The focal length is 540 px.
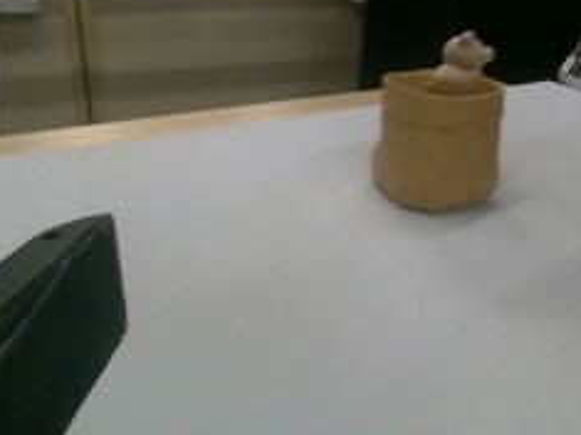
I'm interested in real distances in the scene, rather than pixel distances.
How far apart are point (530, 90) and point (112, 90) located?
1.151m

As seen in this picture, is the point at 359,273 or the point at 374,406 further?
the point at 359,273

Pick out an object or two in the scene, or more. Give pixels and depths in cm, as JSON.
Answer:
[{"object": "bear", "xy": [463, 60], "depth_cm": 33.9}, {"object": "cup", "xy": [438, 147], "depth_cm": 31.7}]

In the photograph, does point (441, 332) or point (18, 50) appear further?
point (18, 50)

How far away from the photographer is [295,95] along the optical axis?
5.699 feet

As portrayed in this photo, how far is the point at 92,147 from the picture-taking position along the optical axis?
1.314 ft

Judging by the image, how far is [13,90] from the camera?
4.398 feet

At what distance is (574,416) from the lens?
202 millimetres

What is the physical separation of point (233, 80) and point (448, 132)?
4.505 ft

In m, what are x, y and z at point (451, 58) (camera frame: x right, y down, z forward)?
(0.106, -0.105, 0.343)

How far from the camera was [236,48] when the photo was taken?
5.142 feet

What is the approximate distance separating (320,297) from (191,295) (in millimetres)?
61

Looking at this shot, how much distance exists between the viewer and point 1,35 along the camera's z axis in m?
1.274

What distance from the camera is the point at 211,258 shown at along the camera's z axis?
0.936 ft

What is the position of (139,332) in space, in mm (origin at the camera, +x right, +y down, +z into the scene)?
(-64, 49, 234)

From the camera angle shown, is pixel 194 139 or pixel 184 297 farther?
pixel 194 139

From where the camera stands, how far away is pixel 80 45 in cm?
136.7

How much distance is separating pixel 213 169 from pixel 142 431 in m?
0.217
